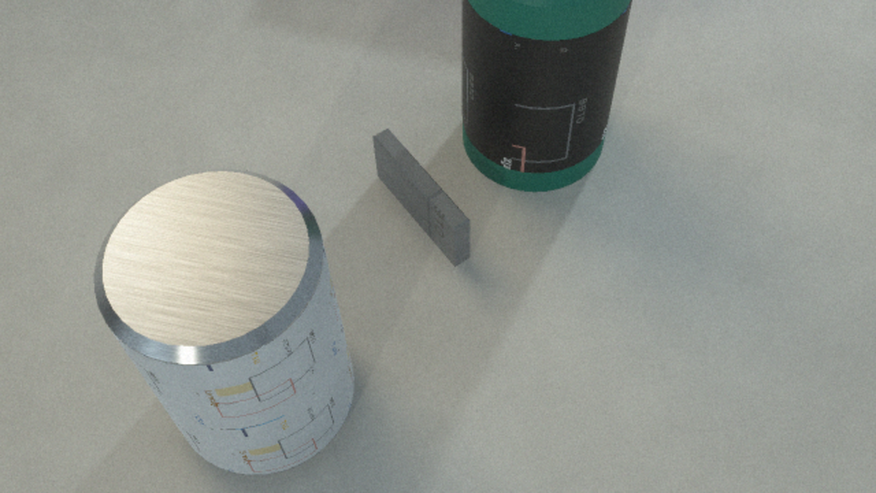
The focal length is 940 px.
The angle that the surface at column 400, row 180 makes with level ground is 89 degrees.
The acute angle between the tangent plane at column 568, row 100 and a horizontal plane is 90 degrees.
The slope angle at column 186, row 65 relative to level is 0 degrees.
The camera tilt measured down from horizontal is 58 degrees.
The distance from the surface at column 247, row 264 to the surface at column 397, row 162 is 134mm.
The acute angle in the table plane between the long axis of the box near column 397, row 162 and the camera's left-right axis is 55 degrees.
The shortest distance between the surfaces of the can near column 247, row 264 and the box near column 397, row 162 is 62mm.
